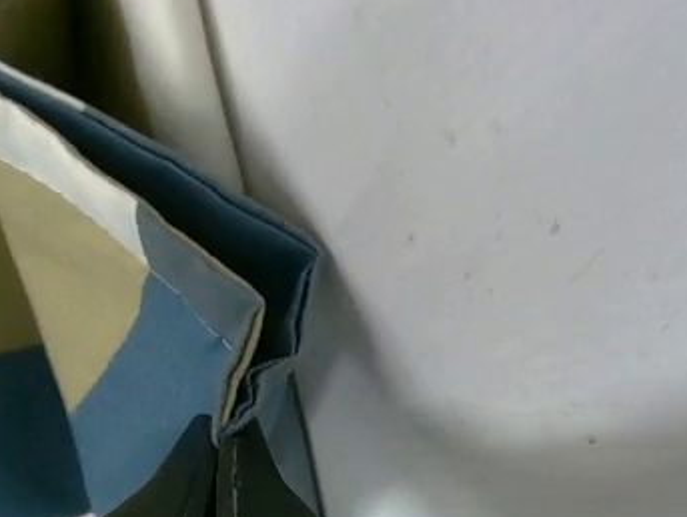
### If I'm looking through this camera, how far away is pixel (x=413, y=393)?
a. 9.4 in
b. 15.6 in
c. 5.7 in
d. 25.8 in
c

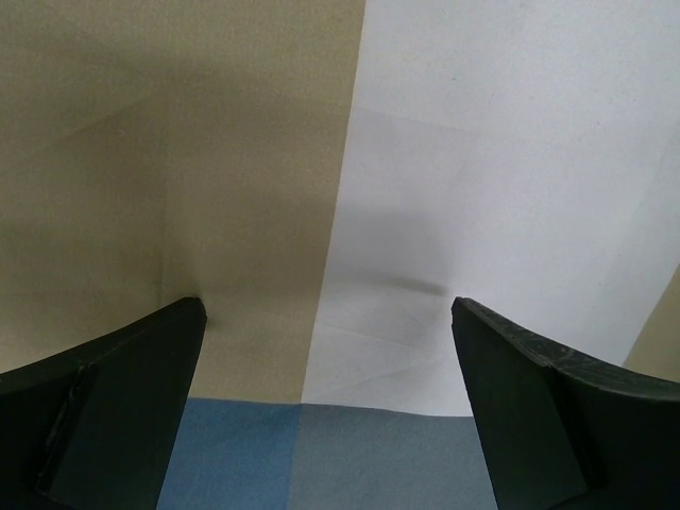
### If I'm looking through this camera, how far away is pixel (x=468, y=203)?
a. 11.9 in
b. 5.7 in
b

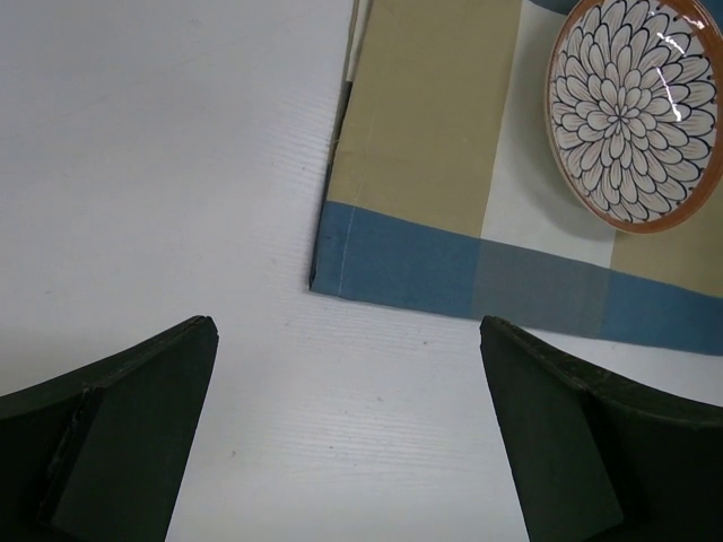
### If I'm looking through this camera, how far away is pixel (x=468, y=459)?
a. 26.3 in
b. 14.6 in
b

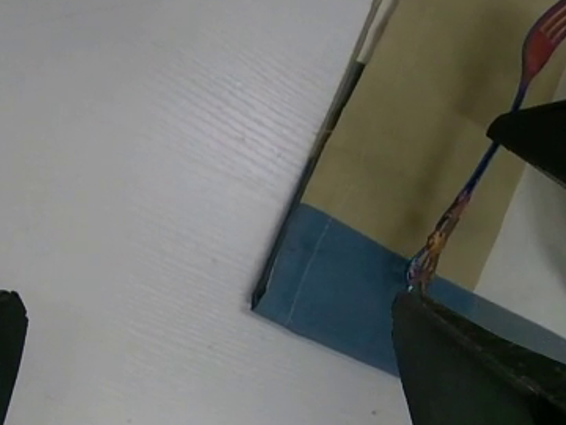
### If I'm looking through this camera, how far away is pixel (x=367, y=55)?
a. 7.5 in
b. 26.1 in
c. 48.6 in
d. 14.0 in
d

